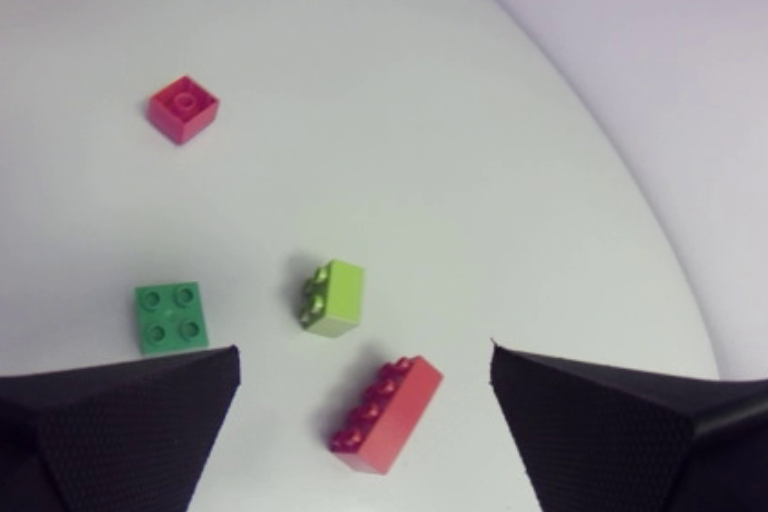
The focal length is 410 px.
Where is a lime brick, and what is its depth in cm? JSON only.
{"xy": [327, 316], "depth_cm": 19.5}
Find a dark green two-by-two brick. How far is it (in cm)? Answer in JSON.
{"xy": [171, 318], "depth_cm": 16.6}
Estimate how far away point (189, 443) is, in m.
0.08
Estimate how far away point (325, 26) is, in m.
0.34
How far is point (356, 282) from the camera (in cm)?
20.9
